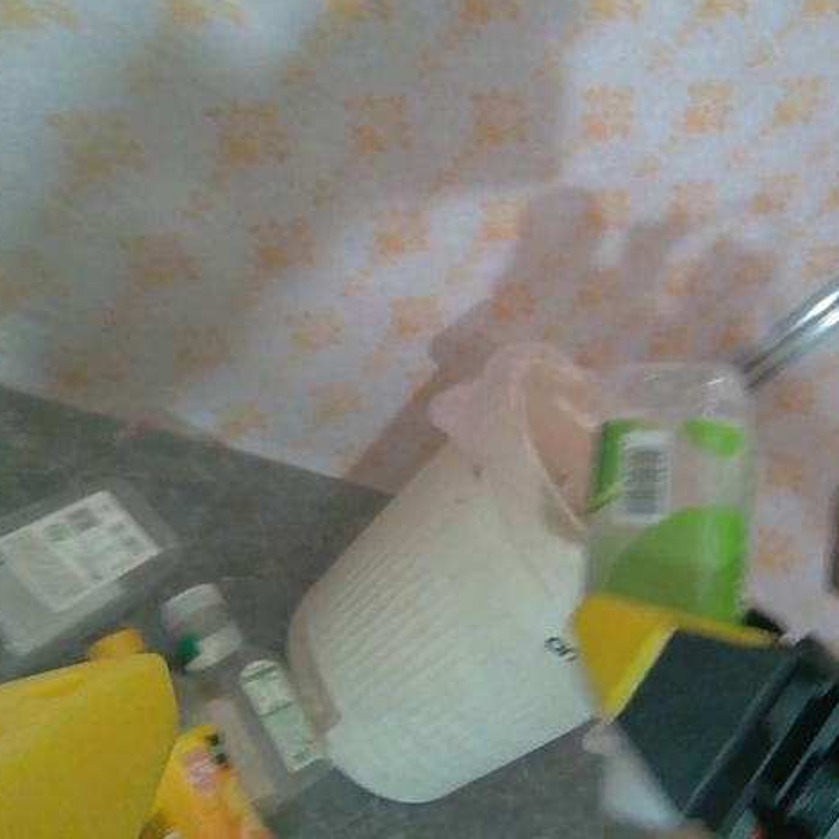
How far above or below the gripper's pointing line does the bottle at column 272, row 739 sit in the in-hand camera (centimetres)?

32.0 down

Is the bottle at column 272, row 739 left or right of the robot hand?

left

